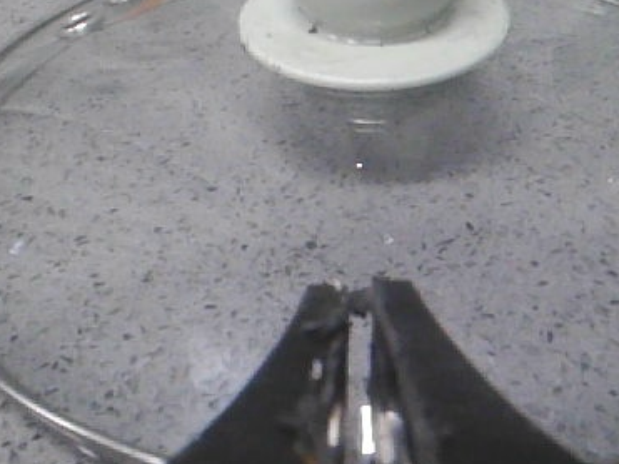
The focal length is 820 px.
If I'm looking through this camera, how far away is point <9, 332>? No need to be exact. 18 cm.
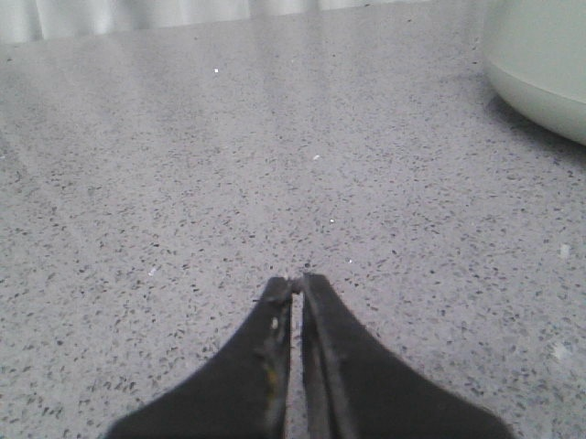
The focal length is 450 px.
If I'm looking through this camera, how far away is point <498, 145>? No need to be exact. 27 cm.
